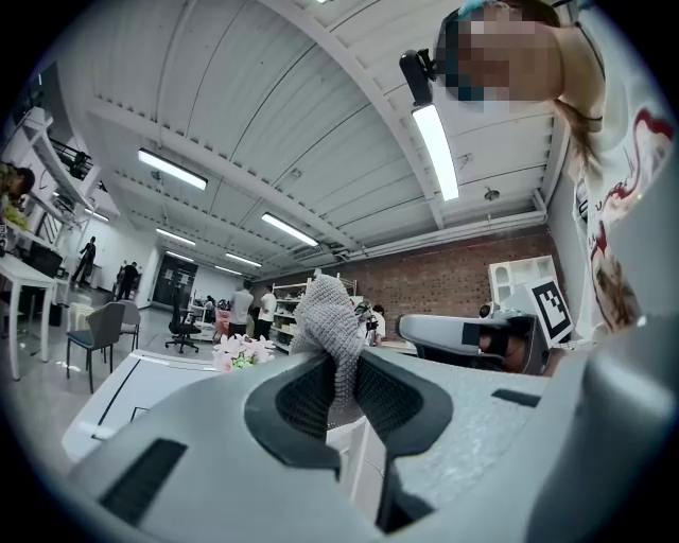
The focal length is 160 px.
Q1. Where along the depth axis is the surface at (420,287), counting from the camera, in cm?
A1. 284.1cm

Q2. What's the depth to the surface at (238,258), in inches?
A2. 181.6in

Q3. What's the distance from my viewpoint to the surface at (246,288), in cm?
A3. 296.8cm

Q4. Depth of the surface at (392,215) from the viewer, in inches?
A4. 109.3in

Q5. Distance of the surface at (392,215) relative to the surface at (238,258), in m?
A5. 4.644m

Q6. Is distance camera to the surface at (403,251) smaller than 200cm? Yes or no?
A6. no

